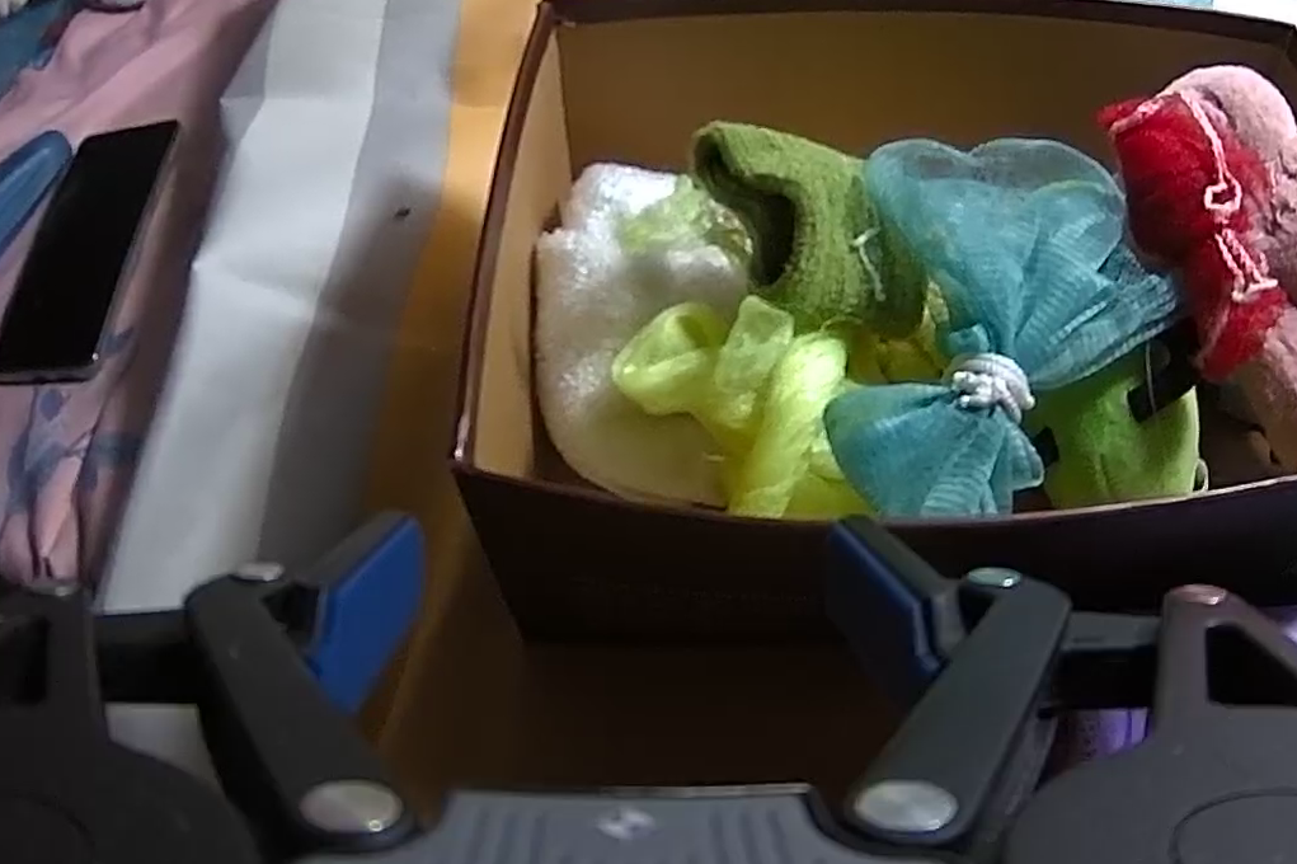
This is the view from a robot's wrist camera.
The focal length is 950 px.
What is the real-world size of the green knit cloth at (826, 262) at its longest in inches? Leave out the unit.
2.7
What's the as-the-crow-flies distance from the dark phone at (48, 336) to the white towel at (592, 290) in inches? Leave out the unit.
11.6
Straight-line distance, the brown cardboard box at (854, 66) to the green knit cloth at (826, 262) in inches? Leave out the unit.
4.9
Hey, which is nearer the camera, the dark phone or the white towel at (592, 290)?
white towel
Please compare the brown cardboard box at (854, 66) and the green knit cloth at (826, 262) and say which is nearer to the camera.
green knit cloth
